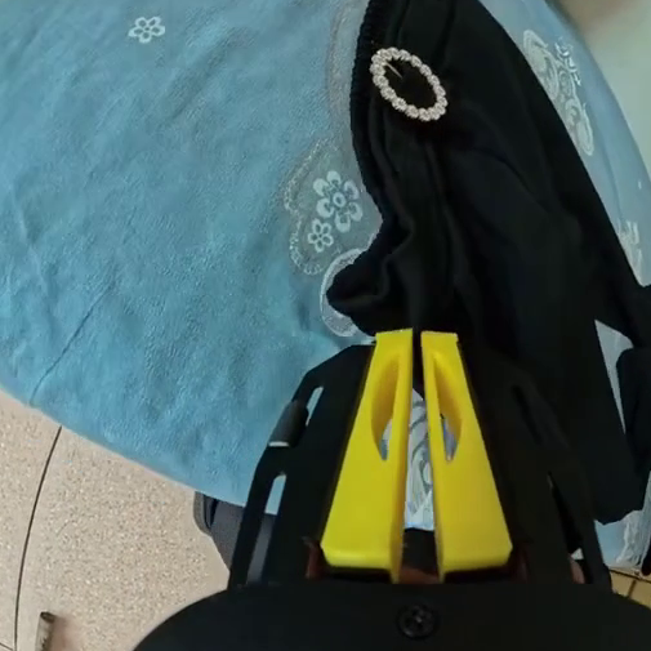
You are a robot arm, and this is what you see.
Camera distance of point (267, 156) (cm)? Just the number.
18.7
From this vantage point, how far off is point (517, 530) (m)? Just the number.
0.056
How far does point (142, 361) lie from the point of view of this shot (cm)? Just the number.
15.5
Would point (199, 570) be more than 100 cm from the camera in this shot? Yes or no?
No
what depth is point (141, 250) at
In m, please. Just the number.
0.156
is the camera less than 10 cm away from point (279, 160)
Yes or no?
No
